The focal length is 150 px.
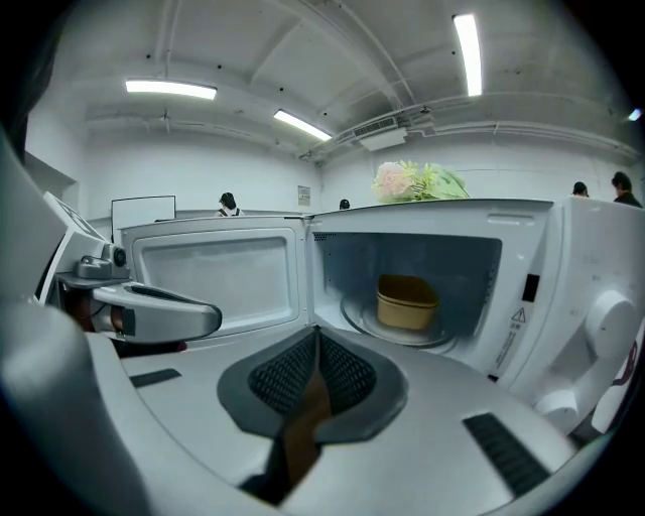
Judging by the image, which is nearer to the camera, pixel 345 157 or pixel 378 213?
pixel 378 213

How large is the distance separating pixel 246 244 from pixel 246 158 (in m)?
3.630

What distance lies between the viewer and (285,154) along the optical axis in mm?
3433

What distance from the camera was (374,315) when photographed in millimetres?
294

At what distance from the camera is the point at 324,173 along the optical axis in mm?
4296

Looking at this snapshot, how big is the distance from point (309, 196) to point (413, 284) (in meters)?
4.181

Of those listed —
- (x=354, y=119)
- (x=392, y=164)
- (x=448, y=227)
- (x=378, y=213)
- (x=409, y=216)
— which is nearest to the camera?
(x=448, y=227)

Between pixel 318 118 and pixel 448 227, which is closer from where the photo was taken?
pixel 448 227

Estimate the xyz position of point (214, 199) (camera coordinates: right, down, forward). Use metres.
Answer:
(-2.109, -1.091, 2.533)

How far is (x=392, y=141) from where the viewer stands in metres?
2.613

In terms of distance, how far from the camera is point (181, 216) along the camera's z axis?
2165 mm

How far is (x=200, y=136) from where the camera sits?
208.7cm

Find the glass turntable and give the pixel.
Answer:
[388, 331]

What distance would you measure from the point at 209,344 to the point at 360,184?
13.268ft

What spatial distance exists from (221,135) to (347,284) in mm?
3896

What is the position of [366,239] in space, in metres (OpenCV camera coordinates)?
(0.127, -0.043, 0.423)

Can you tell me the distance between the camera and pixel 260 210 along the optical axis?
3.217 metres

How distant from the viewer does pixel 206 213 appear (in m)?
2.475
